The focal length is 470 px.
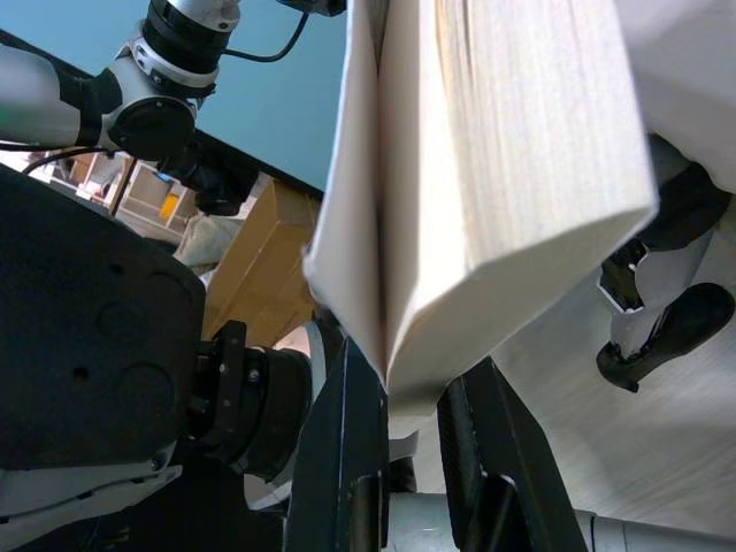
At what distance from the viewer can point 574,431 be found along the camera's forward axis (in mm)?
740

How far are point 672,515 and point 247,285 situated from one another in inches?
30.78

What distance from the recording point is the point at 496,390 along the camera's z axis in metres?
0.078

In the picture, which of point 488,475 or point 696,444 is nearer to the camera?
point 488,475

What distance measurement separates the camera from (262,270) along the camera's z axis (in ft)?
3.079

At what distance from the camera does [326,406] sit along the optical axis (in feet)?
0.248

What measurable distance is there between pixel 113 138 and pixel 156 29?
9.0 cm

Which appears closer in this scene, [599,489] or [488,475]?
[488,475]

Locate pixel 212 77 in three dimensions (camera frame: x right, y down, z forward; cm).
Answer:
(-12.2, -15.2, 36.2)

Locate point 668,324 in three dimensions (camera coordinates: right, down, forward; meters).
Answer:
(0.397, 0.070, 0.616)

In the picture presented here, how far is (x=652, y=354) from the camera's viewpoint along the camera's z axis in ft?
2.103

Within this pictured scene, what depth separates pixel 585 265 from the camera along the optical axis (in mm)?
50

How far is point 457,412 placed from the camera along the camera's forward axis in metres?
0.076

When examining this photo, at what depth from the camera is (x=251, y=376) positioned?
0.794 ft

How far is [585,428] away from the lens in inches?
28.60

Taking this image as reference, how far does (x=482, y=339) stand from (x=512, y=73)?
33 millimetres

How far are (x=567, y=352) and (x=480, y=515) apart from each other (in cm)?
78.8

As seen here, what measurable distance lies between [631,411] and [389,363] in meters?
0.745

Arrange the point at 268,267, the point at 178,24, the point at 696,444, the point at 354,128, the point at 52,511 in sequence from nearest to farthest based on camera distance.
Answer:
1. the point at 354,128
2. the point at 52,511
3. the point at 178,24
4. the point at 696,444
5. the point at 268,267

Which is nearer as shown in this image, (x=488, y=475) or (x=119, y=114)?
(x=488, y=475)

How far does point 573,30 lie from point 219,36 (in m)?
0.350

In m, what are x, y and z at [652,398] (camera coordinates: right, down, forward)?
(0.401, 0.179, 0.658)

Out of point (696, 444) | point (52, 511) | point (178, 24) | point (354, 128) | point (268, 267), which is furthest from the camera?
point (268, 267)
